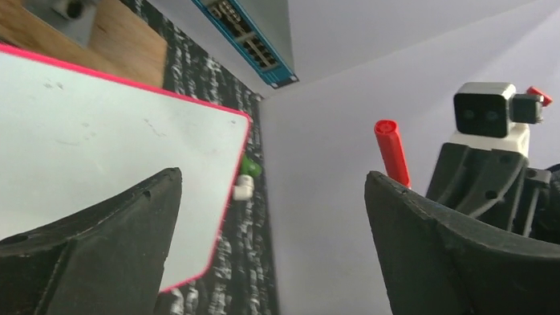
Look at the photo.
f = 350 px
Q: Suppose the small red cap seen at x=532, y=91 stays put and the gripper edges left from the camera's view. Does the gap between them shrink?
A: No
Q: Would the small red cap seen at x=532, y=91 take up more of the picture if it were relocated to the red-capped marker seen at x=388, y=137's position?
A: Yes
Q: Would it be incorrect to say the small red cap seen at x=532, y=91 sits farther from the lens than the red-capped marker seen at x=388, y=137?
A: No
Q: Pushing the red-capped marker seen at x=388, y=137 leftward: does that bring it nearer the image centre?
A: Yes
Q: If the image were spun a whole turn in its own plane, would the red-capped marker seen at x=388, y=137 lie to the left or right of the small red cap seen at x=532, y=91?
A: Left
